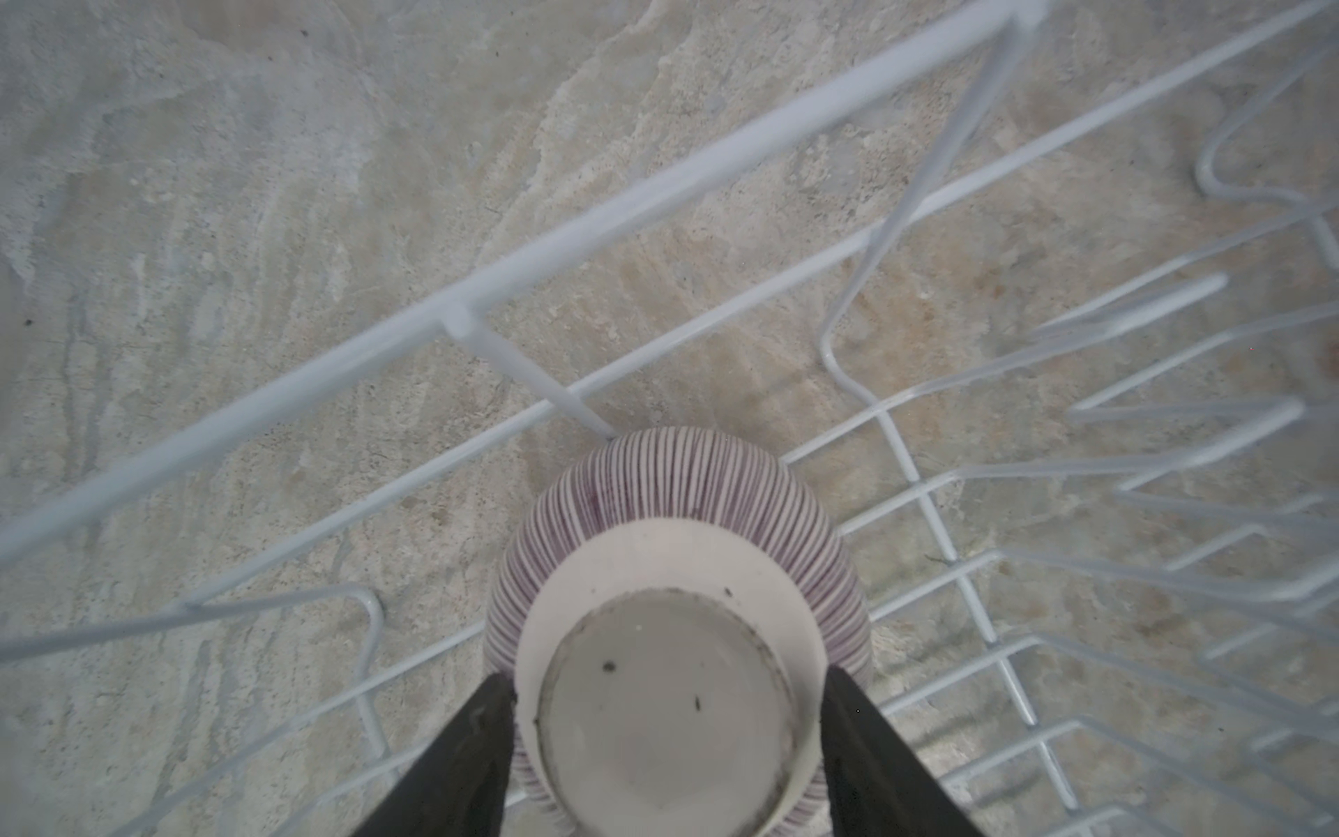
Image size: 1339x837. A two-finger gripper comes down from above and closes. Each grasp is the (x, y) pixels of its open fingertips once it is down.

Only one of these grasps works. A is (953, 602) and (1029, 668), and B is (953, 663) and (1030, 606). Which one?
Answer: B

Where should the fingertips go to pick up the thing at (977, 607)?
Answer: [[912, 618], [1033, 546]]

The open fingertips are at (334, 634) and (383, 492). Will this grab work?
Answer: No

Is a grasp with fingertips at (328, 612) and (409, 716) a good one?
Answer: Yes

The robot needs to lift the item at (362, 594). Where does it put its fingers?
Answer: [[346, 731], [400, 583]]

